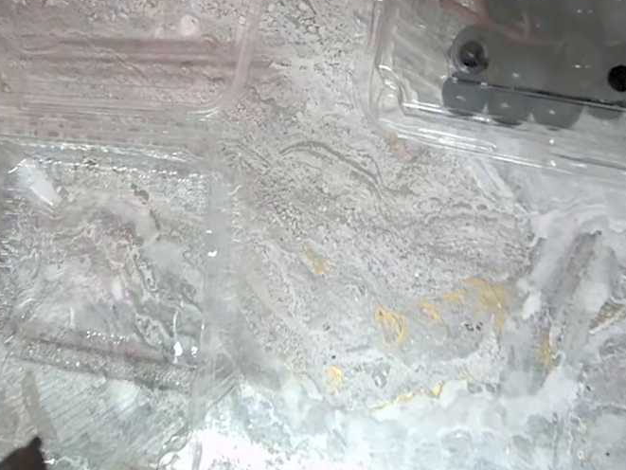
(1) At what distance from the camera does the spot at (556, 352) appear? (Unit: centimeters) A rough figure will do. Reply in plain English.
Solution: The depth is 27 cm.
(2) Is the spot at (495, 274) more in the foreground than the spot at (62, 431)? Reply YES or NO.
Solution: YES.
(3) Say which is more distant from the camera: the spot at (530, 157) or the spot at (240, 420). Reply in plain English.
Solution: The spot at (240, 420) is deeper.
